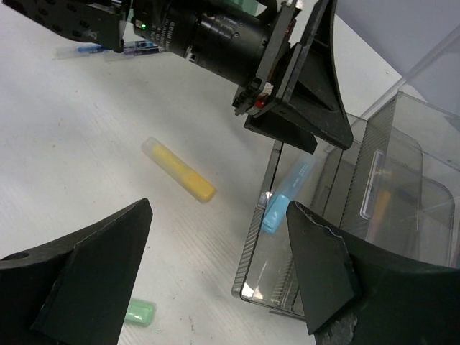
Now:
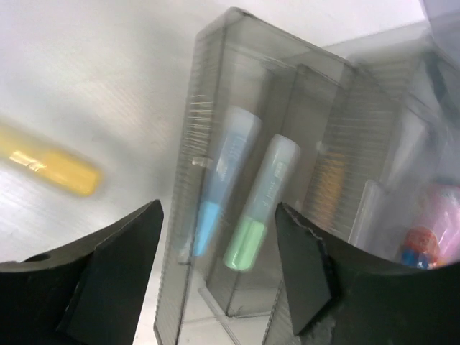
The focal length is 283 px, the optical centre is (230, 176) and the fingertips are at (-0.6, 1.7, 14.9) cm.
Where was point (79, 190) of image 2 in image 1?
[203, 196]
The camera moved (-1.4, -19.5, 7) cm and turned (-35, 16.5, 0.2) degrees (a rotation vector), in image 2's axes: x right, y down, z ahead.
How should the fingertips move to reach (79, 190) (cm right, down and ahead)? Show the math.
In image 1: (203, 196)
Lens distortion: small
With the camera's turn undone = (203, 196) rotated by (35, -16.5, -0.2) degrees = (100, -1)
Disparity in y = -1 - 190 = -191 px
Pixels from centre = -1 - 176 = -177 px
Depth = (focal length × move down - pixels from centre × move ahead) / disparity = (283 × (-19.5) - (-177) × 7) / (-191) = (-5518.5 - (-1239)) / (-191) = -4279.5 / (-191) = 22.4 cm
Right of the camera = (x - centre x) × depth / focal length = (79 - 230) × 22.4 / 283 = -12.0 cm
Down from the camera = (y - centre y) × depth / focal length = (190 - 176) × 22.4 / 283 = 1.1 cm
Offset = (right, down, depth) - fingertips = (-12.0, 1.1, 22.4) - (-0.6, 1.7, 14.9) = (-11.4, -0.6, 7.5) cm
Between the fingers? no
